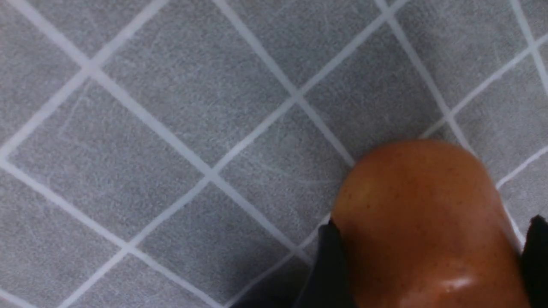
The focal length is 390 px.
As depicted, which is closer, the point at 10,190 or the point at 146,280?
the point at 10,190

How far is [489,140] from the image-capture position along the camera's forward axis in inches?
6.26

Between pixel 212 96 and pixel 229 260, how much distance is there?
0.064 meters

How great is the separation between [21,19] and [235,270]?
106 mm

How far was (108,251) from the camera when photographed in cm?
13.3

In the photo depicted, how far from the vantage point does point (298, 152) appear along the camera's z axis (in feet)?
0.451

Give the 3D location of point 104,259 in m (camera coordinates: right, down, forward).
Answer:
(-0.061, 0.034, 0.134)

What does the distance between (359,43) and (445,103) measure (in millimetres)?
44

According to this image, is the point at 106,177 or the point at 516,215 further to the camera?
the point at 516,215

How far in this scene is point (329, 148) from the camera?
140 mm

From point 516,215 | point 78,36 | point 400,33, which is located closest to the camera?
point 78,36

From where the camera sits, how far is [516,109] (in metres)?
0.157

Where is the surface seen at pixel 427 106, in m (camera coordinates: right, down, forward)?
(0.054, -0.020, 0.145)

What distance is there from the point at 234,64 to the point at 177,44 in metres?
0.017

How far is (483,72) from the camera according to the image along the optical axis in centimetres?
14.5

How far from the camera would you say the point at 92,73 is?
111 millimetres

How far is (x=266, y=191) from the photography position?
0.461ft

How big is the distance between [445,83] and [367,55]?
0.112 feet

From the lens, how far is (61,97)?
111mm

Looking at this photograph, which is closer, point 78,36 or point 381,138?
point 78,36

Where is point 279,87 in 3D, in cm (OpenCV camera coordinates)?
(-0.1, -2.4, 12.6)

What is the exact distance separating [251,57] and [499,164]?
116mm

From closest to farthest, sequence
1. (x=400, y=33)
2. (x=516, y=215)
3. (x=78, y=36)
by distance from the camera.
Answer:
(x=78, y=36) < (x=400, y=33) < (x=516, y=215)
